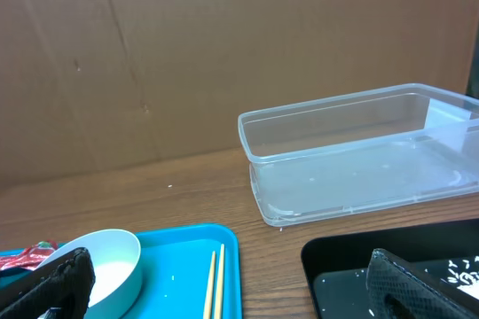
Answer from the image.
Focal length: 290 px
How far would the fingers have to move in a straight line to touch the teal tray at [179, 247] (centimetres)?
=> 29.6 centimeters
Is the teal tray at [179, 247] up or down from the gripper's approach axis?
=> down
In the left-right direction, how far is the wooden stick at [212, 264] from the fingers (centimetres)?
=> 2.0 centimeters left
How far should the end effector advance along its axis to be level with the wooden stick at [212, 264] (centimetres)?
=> 17.8 centimeters
